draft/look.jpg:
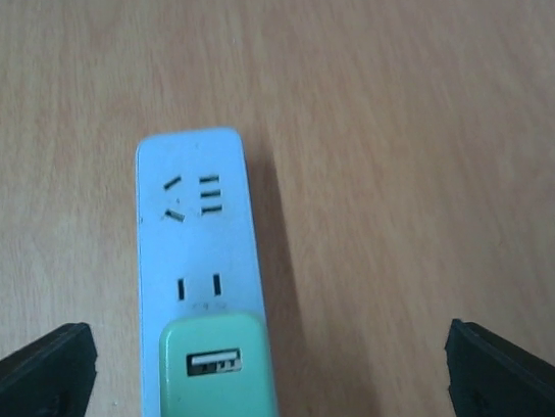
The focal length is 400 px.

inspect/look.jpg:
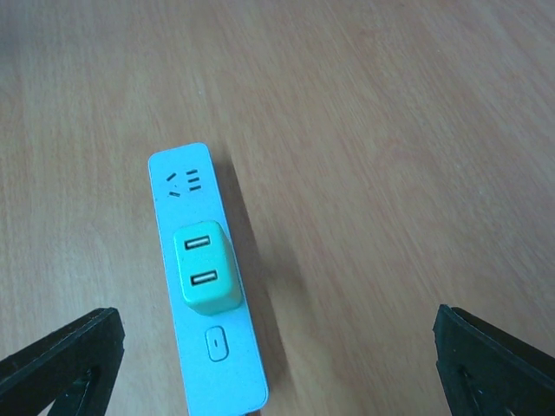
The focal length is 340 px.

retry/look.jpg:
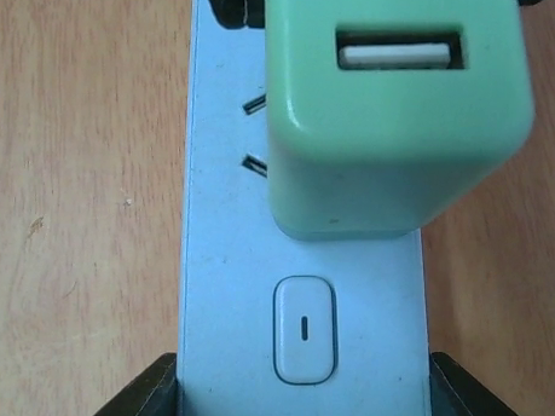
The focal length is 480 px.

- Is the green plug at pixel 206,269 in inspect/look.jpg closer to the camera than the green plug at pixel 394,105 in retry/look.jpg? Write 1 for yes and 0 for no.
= 0
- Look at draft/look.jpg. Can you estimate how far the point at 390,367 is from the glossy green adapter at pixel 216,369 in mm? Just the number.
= 94
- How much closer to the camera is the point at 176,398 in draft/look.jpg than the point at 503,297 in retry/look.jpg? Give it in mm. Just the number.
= 22
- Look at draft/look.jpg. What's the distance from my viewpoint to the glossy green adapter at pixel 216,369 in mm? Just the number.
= 93
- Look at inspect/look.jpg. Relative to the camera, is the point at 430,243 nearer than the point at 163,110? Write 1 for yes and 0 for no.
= 1
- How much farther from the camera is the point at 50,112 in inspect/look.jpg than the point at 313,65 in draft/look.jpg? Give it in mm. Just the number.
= 81
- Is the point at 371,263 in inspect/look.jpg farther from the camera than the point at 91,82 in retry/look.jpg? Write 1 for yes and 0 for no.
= 1
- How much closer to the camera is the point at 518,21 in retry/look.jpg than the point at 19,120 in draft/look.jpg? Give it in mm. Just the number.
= 149
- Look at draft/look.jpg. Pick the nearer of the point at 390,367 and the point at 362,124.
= point at 390,367
